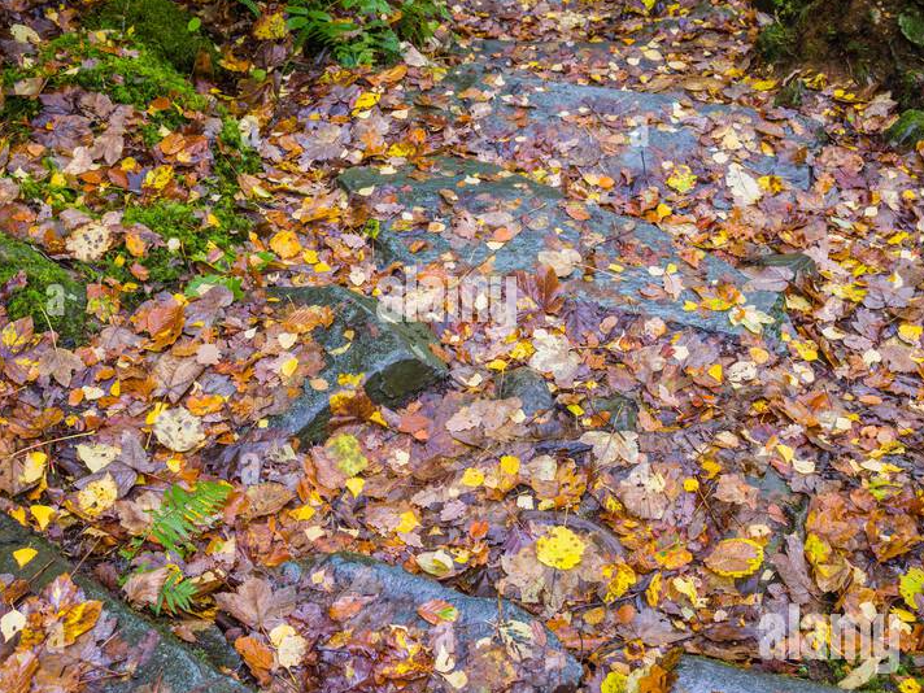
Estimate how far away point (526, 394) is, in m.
3.48
